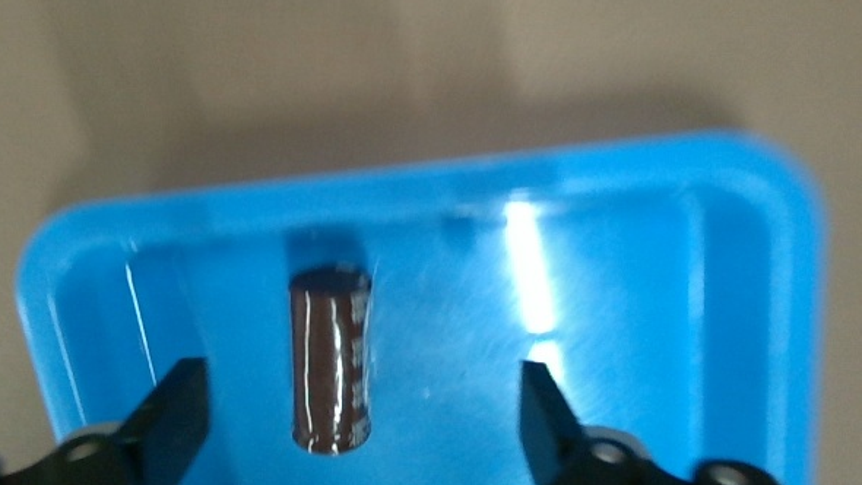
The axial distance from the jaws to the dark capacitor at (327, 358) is 2.4 centimeters.
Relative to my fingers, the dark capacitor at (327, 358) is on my left.
